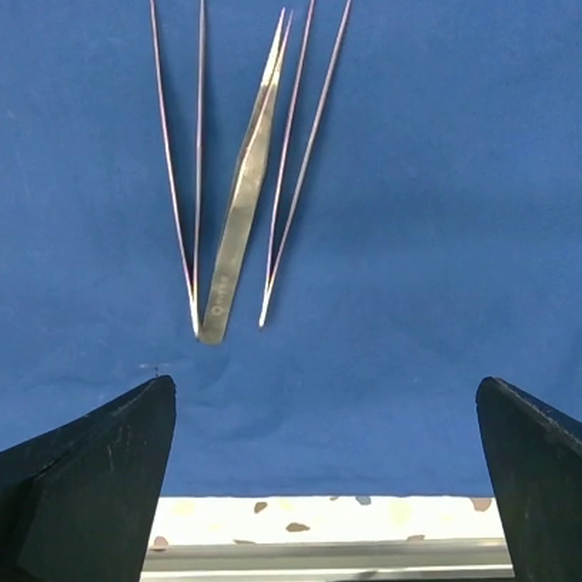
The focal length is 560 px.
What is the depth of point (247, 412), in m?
0.26
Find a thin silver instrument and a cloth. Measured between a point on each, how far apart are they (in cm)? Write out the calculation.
Thin silver instrument: pixel (254, 150), depth ≈ 20.4 cm
Cloth: pixel (464, 250), depth ≈ 22.4 cm
Gap in the image plane ≈ 8.8 cm
Depth gap = 22.4 - 20.4 = 2.0 cm
Straight-line distance = sqrt(gap in the image plane^2 + depth gap^2) = sqrt(8.8^2 + 2.0^2) = 9.0 cm
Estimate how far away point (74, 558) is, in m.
0.09
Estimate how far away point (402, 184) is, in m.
0.21
